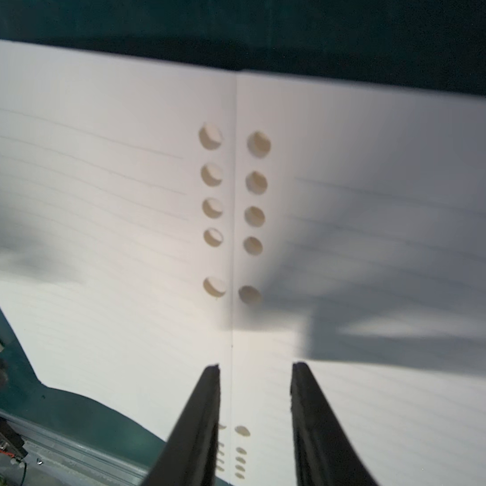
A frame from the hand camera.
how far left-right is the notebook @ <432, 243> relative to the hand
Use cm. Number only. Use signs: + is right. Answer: 4.4
